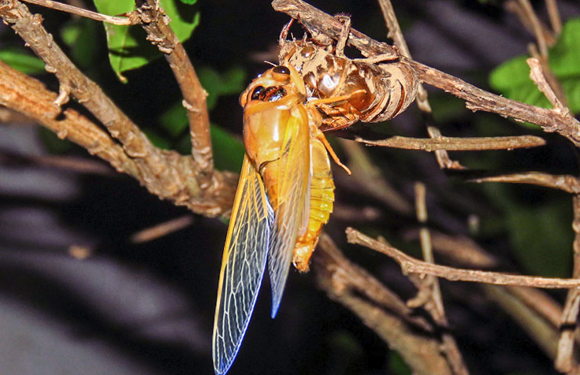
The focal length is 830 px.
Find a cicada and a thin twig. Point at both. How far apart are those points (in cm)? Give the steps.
Cicada: pixel (272, 202), depth ≈ 14.1 cm
Thin twig: pixel (457, 143), depth ≈ 12.5 cm
Offset in the image plane ≈ 3.0 cm
Depth offset = 14.1 - 12.5 = 1.6 cm
Distance = √(offset in the image plane² + depth offset²) = √(3.0² + 1.6²) = 3.4 cm
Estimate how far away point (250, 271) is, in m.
0.148
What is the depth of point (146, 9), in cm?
11.3
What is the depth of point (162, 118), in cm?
17.3
